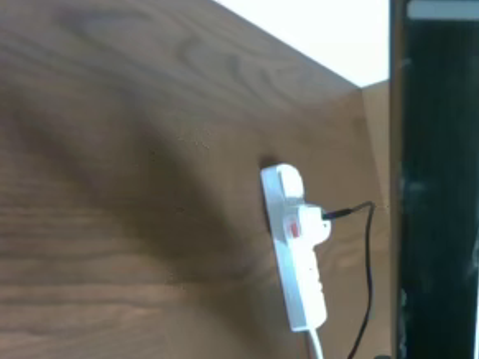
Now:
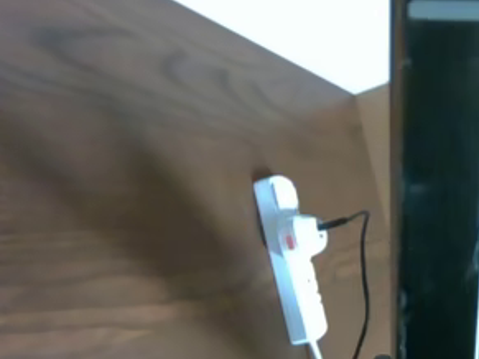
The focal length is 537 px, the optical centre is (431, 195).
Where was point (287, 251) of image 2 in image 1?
[291, 239]
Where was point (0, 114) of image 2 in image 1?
[22, 90]
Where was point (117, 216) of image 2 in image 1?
[129, 196]
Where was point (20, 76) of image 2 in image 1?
[41, 54]
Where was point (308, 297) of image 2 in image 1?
[310, 285]
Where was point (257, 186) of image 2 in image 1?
[264, 174]
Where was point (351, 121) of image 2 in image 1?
[356, 113]
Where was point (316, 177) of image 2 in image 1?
[322, 167]
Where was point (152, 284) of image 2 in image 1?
[160, 264]
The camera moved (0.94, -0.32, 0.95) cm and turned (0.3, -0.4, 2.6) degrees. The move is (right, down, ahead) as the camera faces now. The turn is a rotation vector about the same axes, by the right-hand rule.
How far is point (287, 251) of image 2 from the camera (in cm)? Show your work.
In image 1: (291, 239)
Lens distortion: small
With the camera's turn undone = (291, 239) rotated by (-0.3, 0.4, -2.6) degrees = (297, 248)
Disparity in x = 297 - 287 = 10 px
Pixels from centre = 297 - 431 = -134 px
Depth = (focal length * move right - pixels from centre * move ahead) / disparity = (537 * 0.94 - (-134) * 0.95) / 10 = (504.78 - (-127.3)) / 10 = 632.08 / 10 = 63.2 cm
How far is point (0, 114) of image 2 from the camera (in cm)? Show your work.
In image 1: (22, 90)
Lens distortion: too large to triangulate
Estimated depth ~ 37.3 cm
